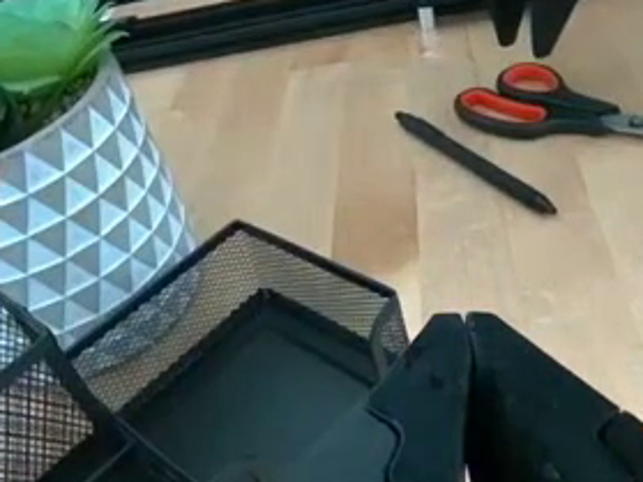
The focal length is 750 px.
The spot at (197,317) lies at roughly 377 millimeters from the camera.
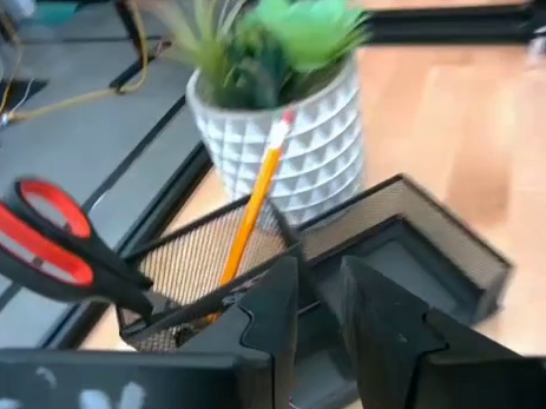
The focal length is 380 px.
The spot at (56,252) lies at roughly 182 millimeters from the camera.
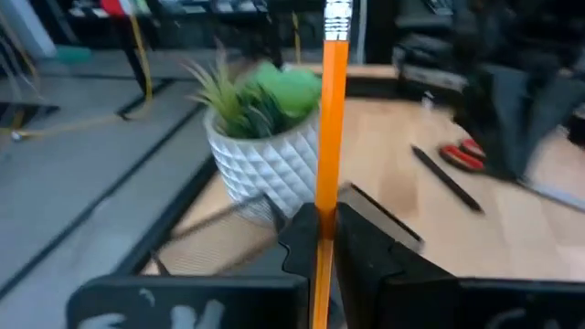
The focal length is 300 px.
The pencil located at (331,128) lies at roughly 91 millimeters from the camera.
